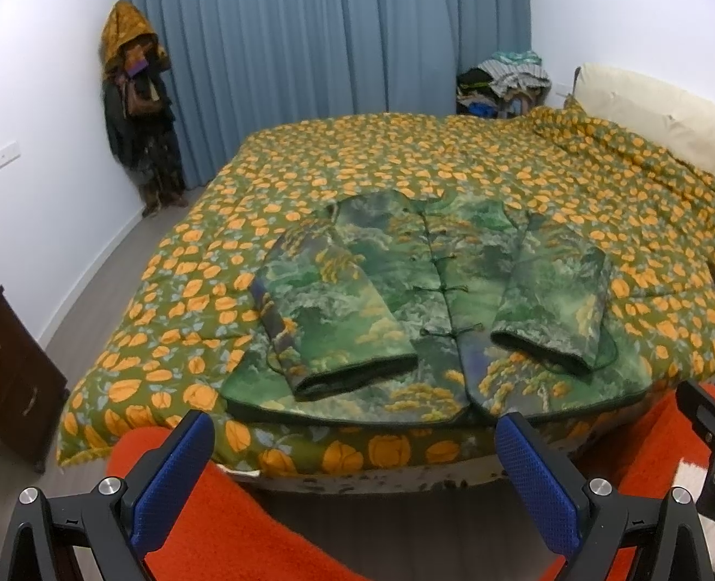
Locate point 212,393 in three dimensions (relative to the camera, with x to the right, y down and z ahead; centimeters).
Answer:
(-18.3, 12.6, 38.4)

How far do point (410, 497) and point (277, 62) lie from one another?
2.67 m

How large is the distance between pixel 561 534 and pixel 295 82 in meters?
2.71

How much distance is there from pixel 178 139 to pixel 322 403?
9.072ft

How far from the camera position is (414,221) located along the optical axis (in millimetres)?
675

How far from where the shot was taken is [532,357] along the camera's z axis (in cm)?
36.5

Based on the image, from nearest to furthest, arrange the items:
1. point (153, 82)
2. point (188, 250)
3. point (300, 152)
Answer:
1. point (188, 250)
2. point (300, 152)
3. point (153, 82)

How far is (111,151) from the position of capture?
1746 millimetres

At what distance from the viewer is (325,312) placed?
42.3 centimetres

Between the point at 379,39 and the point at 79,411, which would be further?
the point at 379,39

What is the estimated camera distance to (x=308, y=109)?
2.31 m

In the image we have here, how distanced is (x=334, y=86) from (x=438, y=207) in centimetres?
205.8

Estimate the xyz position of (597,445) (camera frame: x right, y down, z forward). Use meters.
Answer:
(0.452, 0.275, 0.464)

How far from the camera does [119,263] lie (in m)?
1.75

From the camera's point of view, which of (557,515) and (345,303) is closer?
(557,515)

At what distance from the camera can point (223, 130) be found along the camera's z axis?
7.604 ft

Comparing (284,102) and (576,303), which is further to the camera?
(284,102)

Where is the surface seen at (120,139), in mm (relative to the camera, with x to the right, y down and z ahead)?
(-1583, -1072, 1709)

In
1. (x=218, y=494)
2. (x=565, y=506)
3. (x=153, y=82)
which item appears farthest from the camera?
(x=153, y=82)

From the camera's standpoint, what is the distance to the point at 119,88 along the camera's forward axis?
4.910 feet

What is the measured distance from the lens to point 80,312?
55.35 inches

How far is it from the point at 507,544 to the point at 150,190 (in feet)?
9.31

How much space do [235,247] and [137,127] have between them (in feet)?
6.27
